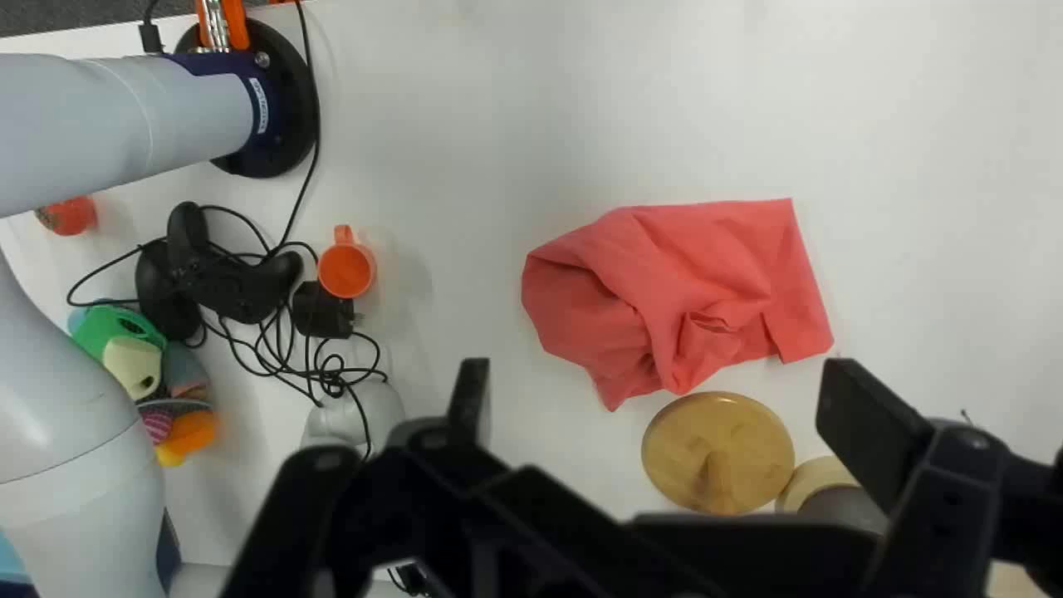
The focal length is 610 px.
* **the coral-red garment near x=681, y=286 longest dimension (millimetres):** 266
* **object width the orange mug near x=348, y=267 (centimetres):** 6.0
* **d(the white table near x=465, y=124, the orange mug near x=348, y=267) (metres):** 0.201
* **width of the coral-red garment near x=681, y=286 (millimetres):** 174
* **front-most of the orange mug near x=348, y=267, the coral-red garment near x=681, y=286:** coral-red garment
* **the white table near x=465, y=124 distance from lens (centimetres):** 61.0
